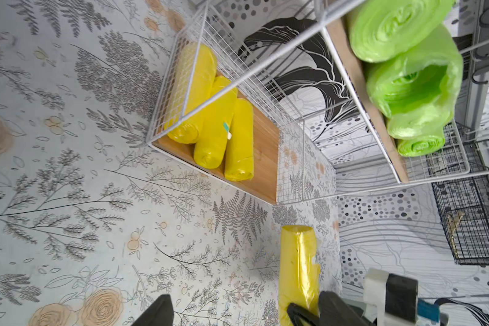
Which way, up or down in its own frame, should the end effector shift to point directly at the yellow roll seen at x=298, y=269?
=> Move down.
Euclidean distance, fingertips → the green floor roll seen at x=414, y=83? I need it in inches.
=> Estimated at 7.5 inches.
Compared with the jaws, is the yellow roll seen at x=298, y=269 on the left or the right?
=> From what I can see, right.
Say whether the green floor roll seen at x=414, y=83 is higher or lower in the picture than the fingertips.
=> In the picture, the green floor roll seen at x=414, y=83 appears higher than the fingertips.
